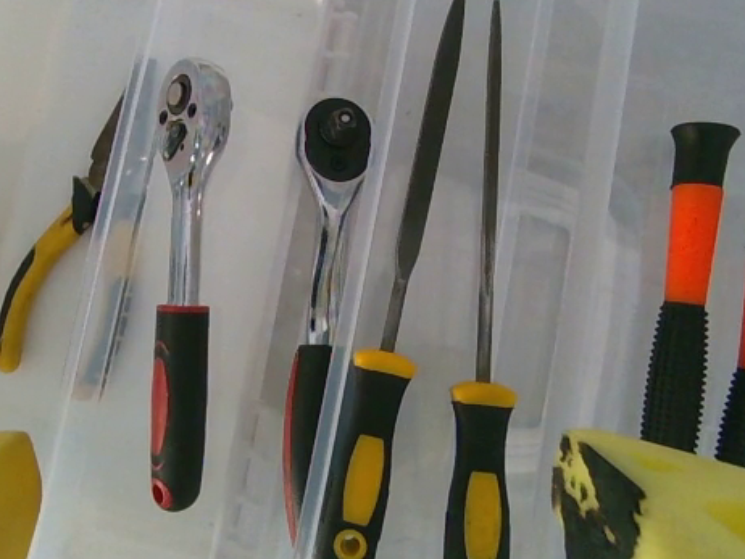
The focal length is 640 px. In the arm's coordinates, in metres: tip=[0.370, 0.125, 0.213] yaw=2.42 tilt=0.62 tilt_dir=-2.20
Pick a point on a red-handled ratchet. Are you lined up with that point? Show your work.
Red-handled ratchet: at (183, 321)
Where the gripper would land, going straight down: (313, 402)
Offset right in the image ≈ -0.044 m
Offset up in the image ≈ 0.023 m
Image right, in the arm's axes = (cos(yaw), sin(yaw)) = (cos(2.42), sin(2.42)) = (-0.751, 0.661)
Image up, in the arm's axes = (-sin(yaw), cos(yaw)) = (-0.661, -0.751)
Move = offset right × image right + offset up × image up = -0.044 × (-0.751, 0.661) + 0.023 × (-0.661, -0.751) = (0.018, -0.046) m
Target = tip + move = (0.370, 0.125) + (0.018, -0.046) = (0.388, 0.079) m
Length of the move = √(0.018² + (-0.046)²) = 0.049 m
Lined up (within 0.02 m)? 0.049 ≥ 0.02, so no
